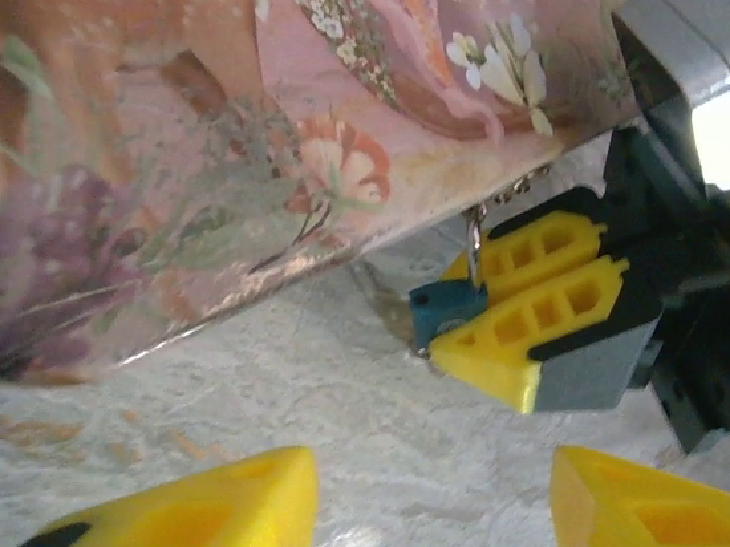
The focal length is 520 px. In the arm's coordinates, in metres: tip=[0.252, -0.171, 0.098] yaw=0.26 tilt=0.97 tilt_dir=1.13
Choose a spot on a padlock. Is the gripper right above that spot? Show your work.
Padlock: pixel (442, 311)
Going straight down, the gripper lands at: (236, 446)
Offset right in the image: about 0.043 m
Offset up in the image: about 0.041 m
Image right, in the arm's axes = (cos(yaw), sin(yaw)) = (cos(0.26), sin(0.26)) = (0.966, 0.257)
Image up, in the arm's axes = (-sin(yaw), cos(yaw)) = (-0.257, 0.966)
Move = offset right * image right + offset up * image up = 0.043 * (0.966, 0.257) + 0.041 * (-0.257, 0.966) = (0.031, 0.051) m
New position = tip + move = (0.252, -0.171) + (0.031, 0.051) = (0.283, -0.120) m
Distance to move = sqrt(0.031^2 + 0.051^2) = 0.060 m
Lined up (within 0.02 m)? 0.060 >= 0.02, so no
